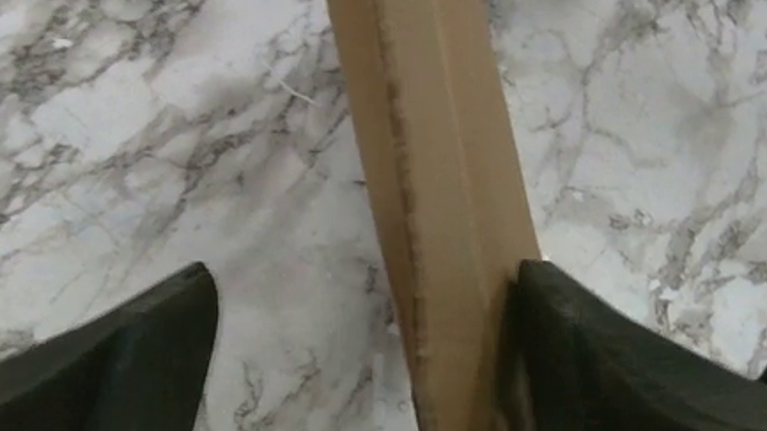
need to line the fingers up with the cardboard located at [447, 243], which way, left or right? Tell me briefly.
With respect to the fingers, the cardboard located at [447, 243] is located on the right.
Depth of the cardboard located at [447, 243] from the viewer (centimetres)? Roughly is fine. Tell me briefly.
From where the picture was taken, the cardboard located at [447, 243] is about 12 centimetres away.
